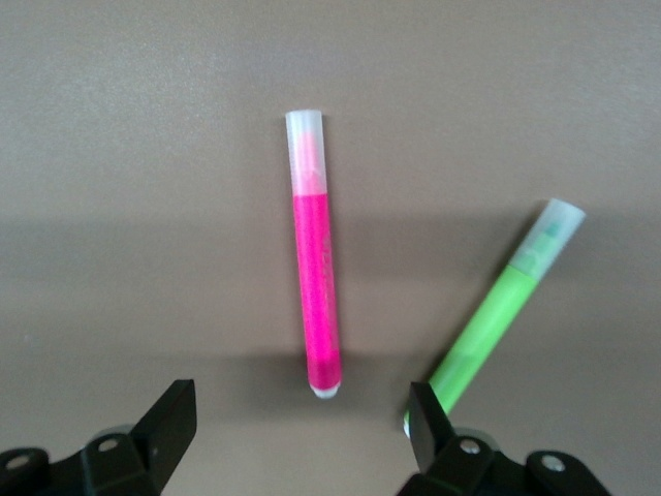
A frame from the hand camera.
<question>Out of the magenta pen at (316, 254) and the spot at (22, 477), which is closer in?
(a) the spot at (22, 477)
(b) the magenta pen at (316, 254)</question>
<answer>(a) the spot at (22, 477)</answer>
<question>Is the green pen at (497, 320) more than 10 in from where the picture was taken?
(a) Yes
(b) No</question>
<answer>(b) No</answer>
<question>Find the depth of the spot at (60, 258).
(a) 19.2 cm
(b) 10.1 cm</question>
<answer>(a) 19.2 cm</answer>
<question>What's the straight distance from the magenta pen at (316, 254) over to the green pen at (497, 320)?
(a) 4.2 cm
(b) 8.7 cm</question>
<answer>(b) 8.7 cm</answer>
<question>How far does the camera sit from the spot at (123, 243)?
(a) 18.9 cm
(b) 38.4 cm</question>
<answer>(a) 18.9 cm</answer>
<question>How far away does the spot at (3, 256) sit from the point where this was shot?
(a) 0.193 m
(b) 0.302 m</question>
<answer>(a) 0.193 m</answer>
